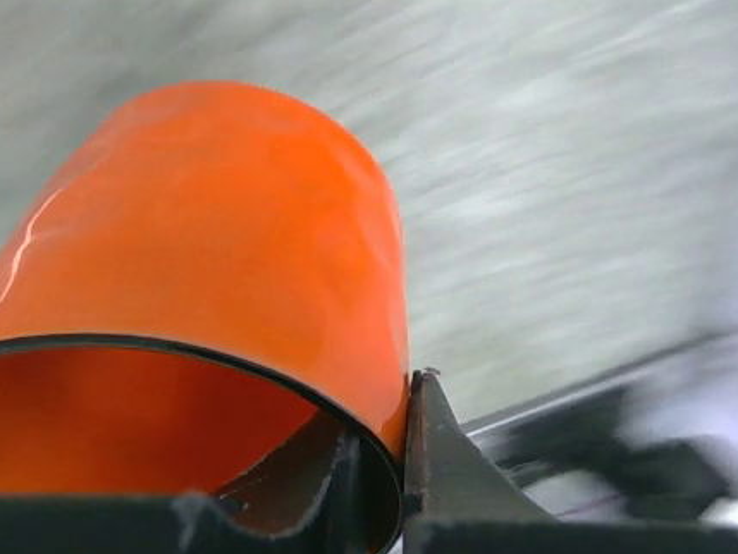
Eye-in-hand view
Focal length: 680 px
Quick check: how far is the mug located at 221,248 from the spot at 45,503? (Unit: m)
About 0.080 m
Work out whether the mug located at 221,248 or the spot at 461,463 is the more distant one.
The mug located at 221,248
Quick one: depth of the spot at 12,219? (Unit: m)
About 0.274 m
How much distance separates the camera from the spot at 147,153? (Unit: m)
About 0.131 m
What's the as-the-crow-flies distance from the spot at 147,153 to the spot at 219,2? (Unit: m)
About 0.180 m
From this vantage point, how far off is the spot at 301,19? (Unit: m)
About 0.308 m
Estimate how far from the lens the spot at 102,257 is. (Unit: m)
About 0.107 m
